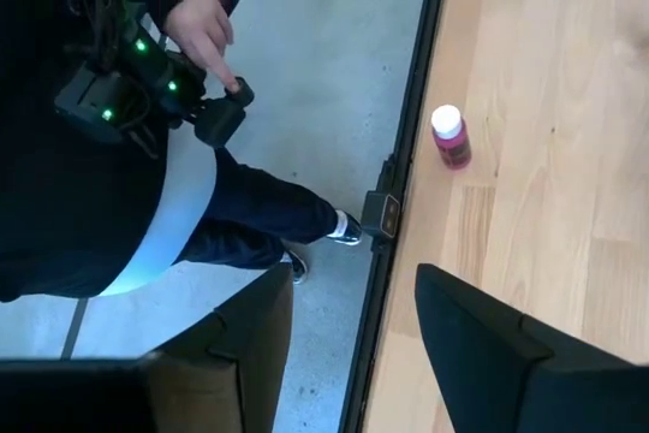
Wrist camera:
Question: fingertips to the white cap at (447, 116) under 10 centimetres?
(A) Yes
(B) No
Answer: B

